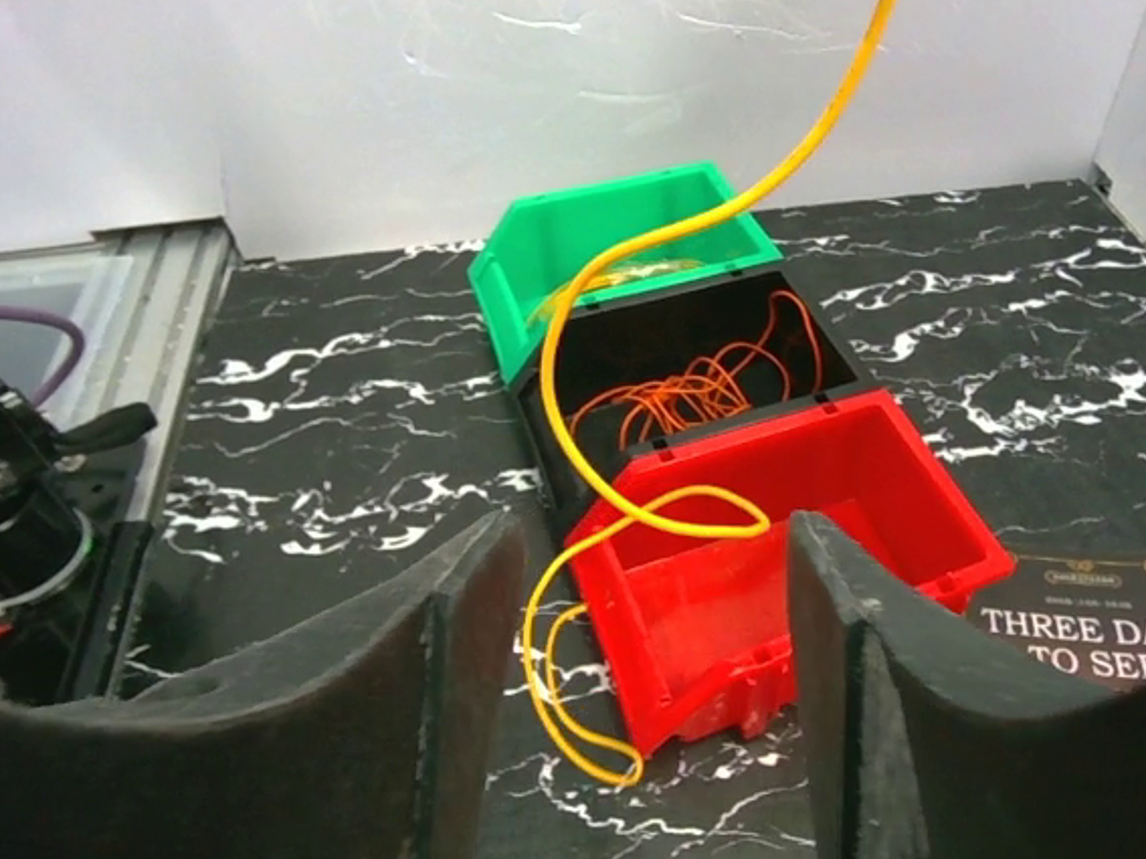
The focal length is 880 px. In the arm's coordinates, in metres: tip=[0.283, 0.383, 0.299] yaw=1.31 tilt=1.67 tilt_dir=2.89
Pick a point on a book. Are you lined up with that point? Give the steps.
Book: at (1106, 615)
Spot straight below the gripper: below the picture
Offset right in the picture: about 0.225 m
Offset up in the picture: about 0.155 m
Picture right, in the arm's axes = (cos(yaw), sin(yaw)) = (cos(1.31), sin(1.31)) = (0.258, 0.966)
Picture up, in the arm's axes = (-sin(yaw), cos(yaw)) = (-0.966, 0.258)
Move = offset right * picture right + offset up * picture up = 0.225 * (0.258, 0.966) + 0.155 * (-0.966, 0.258) = (-0.092, 0.257) m
Goal = tip + move = (0.283, 0.383) + (-0.092, 0.257) = (0.191, 0.640) m
Distance to move = sqrt((-0.092)^2 + 0.257^2) = 0.273 m
Lined up (within 0.02 m)? 0.273 >= 0.02, so no
